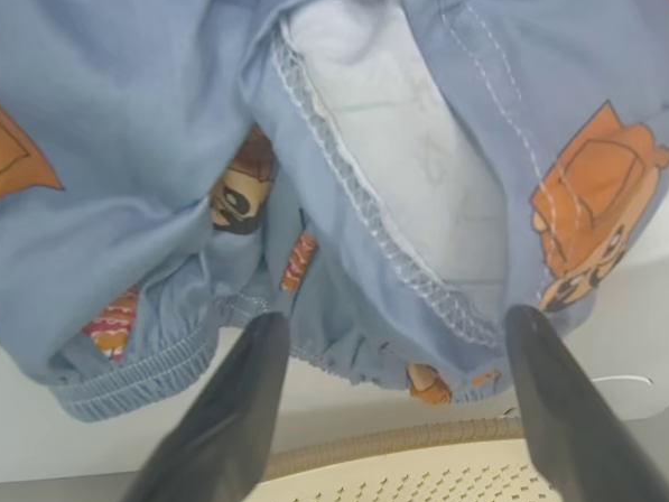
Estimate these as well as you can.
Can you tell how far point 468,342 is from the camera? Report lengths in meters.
Around 0.111 meters.
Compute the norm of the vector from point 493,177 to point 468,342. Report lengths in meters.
Around 0.035 meters.
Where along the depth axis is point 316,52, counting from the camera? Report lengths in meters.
Around 0.105 meters.
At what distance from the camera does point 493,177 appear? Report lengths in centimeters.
Around 9.9 centimeters.
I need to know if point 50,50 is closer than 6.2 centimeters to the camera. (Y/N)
N.
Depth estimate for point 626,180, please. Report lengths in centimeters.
Around 10.0 centimeters.
